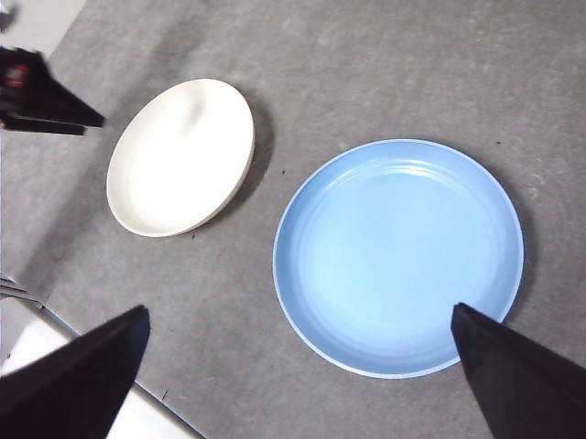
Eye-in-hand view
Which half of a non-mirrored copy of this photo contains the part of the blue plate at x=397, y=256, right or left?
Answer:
Right.
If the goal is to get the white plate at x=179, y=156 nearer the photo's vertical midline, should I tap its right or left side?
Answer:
Left.
